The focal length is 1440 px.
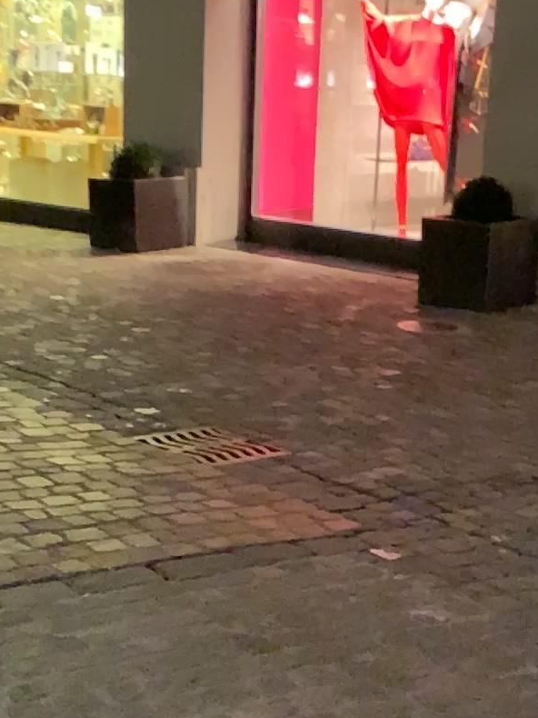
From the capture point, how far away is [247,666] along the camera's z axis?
3.10 meters

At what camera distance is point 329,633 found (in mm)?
3319

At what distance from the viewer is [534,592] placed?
3.67 metres

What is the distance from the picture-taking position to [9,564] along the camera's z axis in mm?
3717

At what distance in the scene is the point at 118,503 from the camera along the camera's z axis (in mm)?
4290
